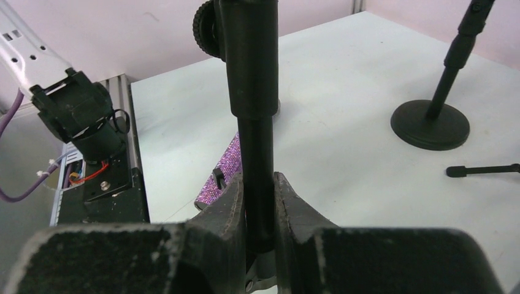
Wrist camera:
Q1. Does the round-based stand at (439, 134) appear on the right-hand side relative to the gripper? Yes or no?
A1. yes

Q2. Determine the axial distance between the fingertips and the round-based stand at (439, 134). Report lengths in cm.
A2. 18.3 cm

